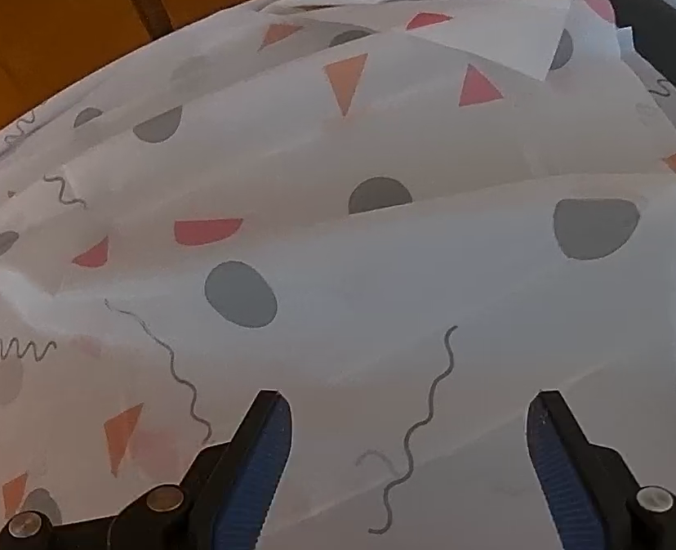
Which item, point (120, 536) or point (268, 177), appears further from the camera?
point (268, 177)

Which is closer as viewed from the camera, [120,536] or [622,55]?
[120,536]

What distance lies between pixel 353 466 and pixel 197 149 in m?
0.176

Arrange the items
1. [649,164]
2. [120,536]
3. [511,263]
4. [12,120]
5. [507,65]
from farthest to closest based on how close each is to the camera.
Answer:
[12,120]
[507,65]
[649,164]
[511,263]
[120,536]

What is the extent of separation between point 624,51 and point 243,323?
27.3 centimetres

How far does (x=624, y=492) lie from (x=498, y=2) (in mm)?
265

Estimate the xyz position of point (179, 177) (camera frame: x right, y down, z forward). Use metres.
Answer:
(-0.086, -0.051, 0.258)

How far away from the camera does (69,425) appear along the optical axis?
21.9 cm

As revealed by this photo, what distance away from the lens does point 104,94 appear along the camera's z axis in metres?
0.323

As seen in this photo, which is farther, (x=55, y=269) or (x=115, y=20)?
(x=115, y=20)

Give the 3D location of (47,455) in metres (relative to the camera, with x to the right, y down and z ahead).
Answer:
(-0.151, 0.090, 0.213)

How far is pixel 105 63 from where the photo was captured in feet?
1.075

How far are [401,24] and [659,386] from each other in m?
0.225

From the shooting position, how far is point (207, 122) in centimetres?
25.2

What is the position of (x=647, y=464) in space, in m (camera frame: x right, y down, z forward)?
(0.112, 0.072, 0.150)

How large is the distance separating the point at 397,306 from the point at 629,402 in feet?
0.317

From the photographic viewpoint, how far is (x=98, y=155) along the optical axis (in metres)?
0.253

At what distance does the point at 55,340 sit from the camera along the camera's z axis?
0.246m

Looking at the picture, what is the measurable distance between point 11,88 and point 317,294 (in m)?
0.315

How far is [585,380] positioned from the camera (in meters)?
0.169

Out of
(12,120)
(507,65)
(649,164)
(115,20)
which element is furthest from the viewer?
(12,120)

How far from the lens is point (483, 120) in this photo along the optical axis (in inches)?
9.48

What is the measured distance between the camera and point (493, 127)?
9.39 inches
